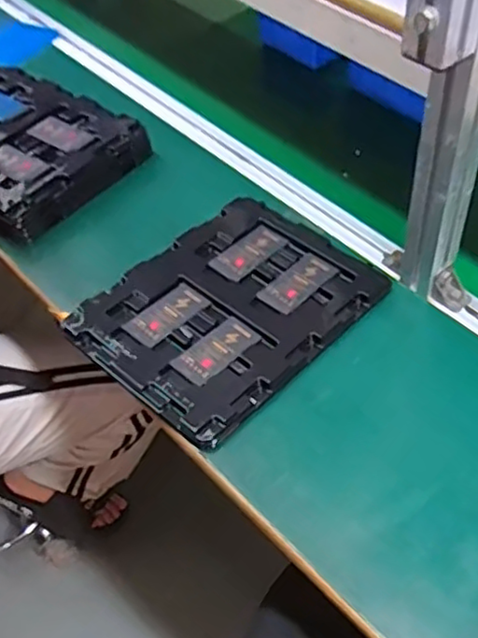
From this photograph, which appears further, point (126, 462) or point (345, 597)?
point (126, 462)

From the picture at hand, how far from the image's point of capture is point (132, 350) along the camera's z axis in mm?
652

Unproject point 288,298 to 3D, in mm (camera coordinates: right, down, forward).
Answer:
(53, -19, 689)

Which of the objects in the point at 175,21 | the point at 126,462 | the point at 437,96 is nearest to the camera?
the point at 437,96

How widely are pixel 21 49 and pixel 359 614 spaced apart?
1017 millimetres

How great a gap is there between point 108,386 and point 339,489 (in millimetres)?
458

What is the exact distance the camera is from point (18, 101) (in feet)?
3.090

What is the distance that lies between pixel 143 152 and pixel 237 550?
2.451ft

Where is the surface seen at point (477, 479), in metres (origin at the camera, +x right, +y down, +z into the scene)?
(0.212, 0.142, 0.548)

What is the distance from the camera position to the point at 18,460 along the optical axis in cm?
94.5

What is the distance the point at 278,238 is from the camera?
0.751 meters

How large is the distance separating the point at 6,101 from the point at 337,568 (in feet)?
2.491

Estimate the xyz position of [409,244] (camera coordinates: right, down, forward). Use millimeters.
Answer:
(175, -75, 674)

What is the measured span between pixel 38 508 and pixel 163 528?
0.232m

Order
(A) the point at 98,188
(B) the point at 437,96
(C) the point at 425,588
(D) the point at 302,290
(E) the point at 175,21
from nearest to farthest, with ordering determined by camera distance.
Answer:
(C) the point at 425,588 < (B) the point at 437,96 < (D) the point at 302,290 < (A) the point at 98,188 < (E) the point at 175,21

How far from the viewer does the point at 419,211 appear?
25.24 inches

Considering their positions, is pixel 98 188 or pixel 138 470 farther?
pixel 138 470

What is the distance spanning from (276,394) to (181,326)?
0.126m

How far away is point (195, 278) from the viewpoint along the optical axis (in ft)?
2.358

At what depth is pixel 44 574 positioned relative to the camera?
123.8cm

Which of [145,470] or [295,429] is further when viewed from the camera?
[145,470]

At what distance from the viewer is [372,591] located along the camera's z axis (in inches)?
19.24

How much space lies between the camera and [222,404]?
0.596 m
